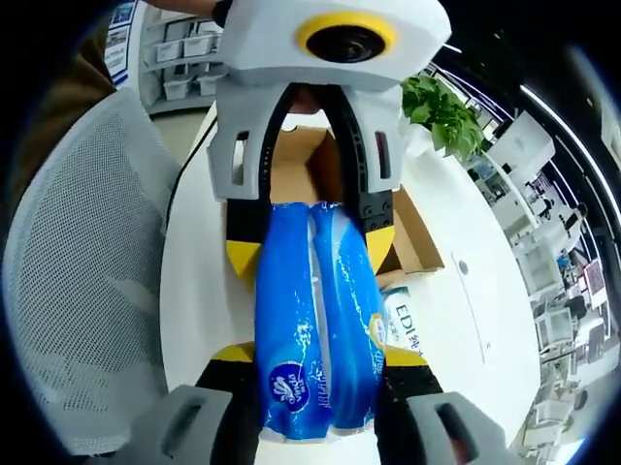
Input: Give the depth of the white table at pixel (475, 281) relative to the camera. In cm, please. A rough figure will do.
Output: Estimated at 41cm.
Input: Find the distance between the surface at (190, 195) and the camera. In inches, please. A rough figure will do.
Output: Maybe 11in.
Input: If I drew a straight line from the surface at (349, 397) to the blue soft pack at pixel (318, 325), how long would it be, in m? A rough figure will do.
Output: ~0.03m
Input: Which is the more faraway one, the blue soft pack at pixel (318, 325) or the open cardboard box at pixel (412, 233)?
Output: Farther: the open cardboard box
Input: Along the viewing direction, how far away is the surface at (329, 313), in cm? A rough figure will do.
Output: Around 8cm.
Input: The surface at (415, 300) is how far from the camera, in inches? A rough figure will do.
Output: The camera is 13in from the surface at (415, 300).
